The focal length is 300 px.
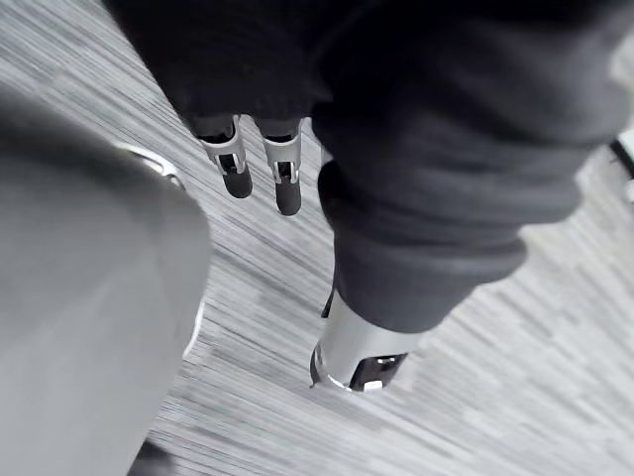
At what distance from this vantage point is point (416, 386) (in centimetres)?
75.0

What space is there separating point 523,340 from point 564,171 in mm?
998

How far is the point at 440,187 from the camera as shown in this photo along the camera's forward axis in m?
0.062

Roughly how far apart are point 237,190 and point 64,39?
55.6cm

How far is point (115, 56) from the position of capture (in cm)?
51.6

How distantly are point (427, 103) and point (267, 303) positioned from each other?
0.580 metres

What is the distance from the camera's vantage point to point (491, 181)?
62 millimetres

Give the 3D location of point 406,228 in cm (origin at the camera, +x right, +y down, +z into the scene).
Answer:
(1.8, -0.5, 6.9)

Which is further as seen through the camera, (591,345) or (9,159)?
(591,345)

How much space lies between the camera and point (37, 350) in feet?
0.321

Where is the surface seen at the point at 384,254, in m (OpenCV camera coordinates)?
(0.014, 0.001, 0.074)

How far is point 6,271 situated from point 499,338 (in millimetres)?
978

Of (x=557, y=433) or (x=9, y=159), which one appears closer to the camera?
(x=9, y=159)

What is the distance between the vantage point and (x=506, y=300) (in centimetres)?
86.1

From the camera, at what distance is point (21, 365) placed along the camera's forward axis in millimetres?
93

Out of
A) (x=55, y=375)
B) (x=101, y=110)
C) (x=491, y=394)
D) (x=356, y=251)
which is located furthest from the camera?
(x=491, y=394)

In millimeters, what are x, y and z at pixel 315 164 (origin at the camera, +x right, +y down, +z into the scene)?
(-26, -191, 661)

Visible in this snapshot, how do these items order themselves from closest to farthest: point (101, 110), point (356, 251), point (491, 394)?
1. point (356, 251)
2. point (101, 110)
3. point (491, 394)

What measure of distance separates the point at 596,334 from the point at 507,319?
16.56 inches

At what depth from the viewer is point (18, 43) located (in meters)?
0.462

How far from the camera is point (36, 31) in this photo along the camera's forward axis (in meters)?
0.472

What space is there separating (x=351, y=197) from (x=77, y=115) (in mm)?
626

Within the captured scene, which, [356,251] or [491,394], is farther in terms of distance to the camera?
[491,394]
